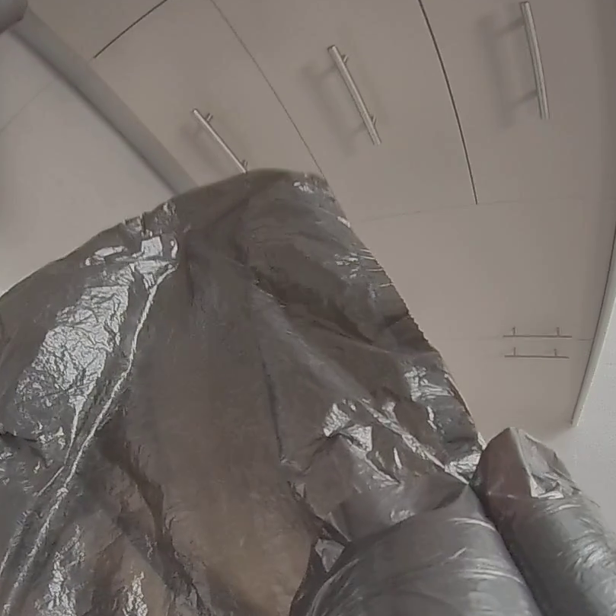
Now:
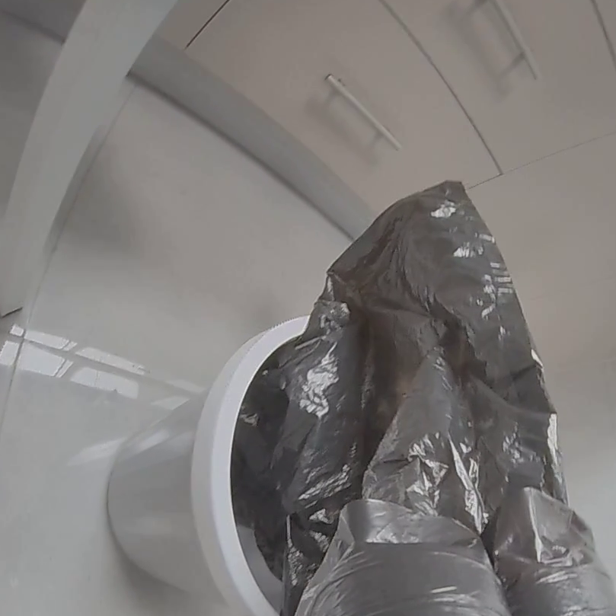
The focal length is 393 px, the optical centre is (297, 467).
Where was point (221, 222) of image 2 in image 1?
[87, 214]
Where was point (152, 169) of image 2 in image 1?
[40, 158]
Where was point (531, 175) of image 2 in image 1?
[375, 229]
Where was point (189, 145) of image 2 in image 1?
[85, 139]
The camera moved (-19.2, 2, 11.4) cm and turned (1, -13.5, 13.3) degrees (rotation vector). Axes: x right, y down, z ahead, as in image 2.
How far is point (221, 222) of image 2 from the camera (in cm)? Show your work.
Same point in image 1: (87, 214)
Lens distortion: too large to triangulate
Depth ≈ 51.5 cm
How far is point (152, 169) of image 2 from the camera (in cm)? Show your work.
Same point in image 1: (40, 158)
Lens distortion: too large to triangulate
Depth ≈ 43.7 cm
